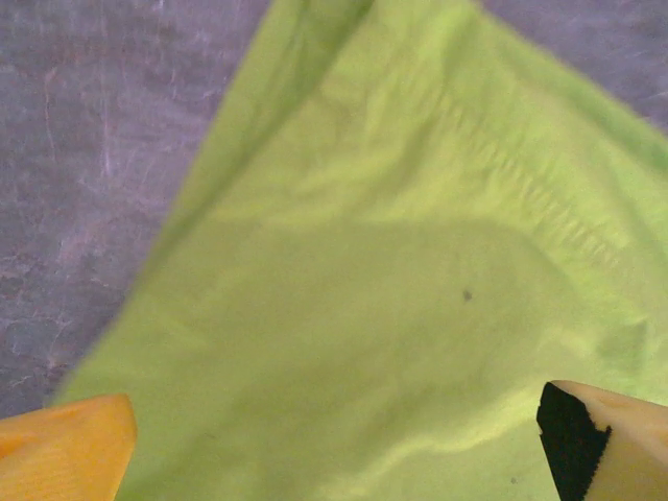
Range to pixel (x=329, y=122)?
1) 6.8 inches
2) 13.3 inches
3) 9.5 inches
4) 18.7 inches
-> 1)
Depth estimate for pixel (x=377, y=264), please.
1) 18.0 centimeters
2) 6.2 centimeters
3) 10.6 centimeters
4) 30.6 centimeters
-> 1)
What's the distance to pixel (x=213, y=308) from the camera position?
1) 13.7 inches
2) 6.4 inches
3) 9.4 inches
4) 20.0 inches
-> 2)
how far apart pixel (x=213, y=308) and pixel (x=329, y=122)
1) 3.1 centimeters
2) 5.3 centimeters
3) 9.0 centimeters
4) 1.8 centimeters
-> 3)
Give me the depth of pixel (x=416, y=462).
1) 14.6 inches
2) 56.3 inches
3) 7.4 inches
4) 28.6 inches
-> 3)
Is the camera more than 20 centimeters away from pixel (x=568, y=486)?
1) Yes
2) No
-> 2)
